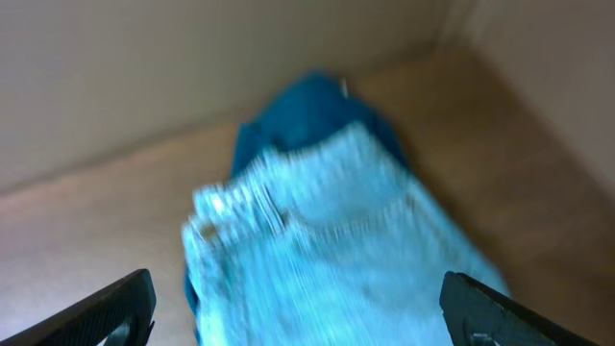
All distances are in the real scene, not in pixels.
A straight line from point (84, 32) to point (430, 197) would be 36.0 centimeters long.
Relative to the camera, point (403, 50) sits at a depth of 41.7 centimeters.
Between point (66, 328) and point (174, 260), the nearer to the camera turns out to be point (66, 328).
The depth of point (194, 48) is 31.4 centimeters.
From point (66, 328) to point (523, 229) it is 35.3 centimeters.
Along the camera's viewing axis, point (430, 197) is 32.5 centimeters out.
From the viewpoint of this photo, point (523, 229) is 29.9 centimeters away.
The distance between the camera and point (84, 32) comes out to 26.8 centimeters.
